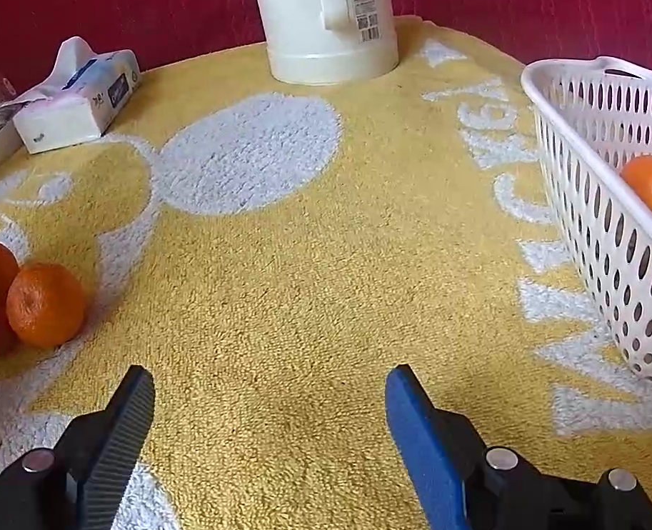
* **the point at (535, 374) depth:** 5.7 in
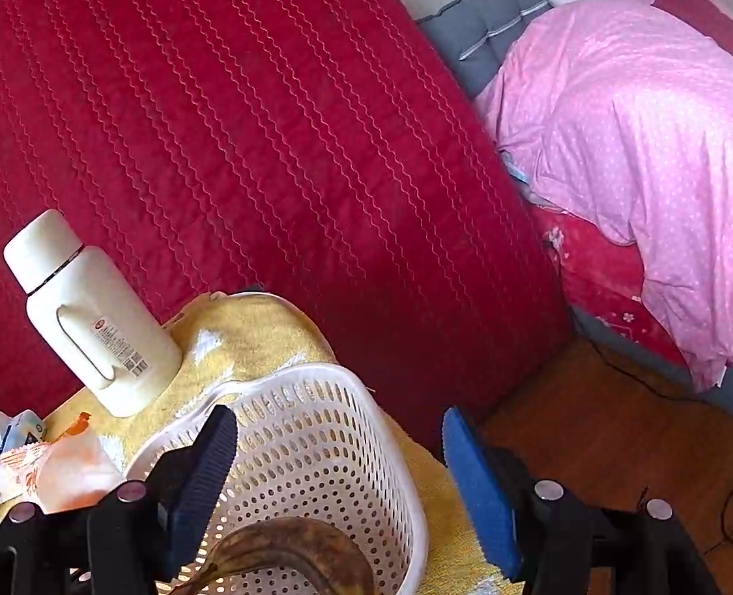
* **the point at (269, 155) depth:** 32.0 in
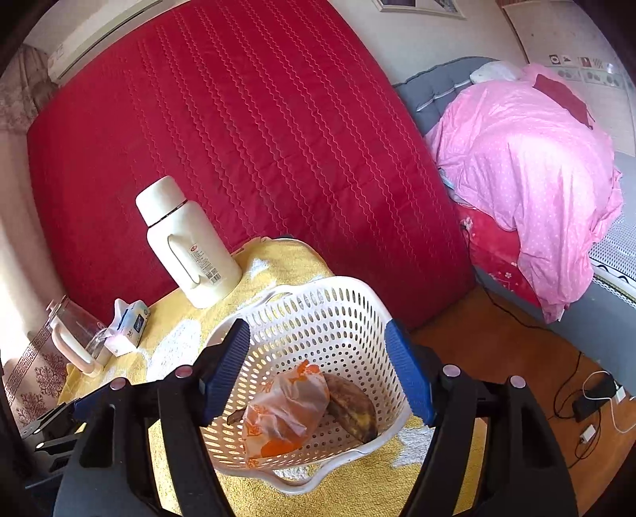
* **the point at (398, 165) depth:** 34.1 in
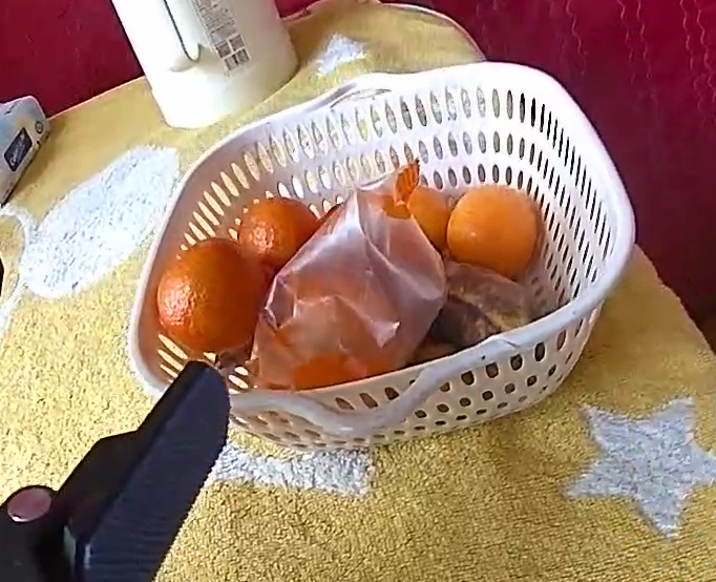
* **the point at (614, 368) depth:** 8.8 in
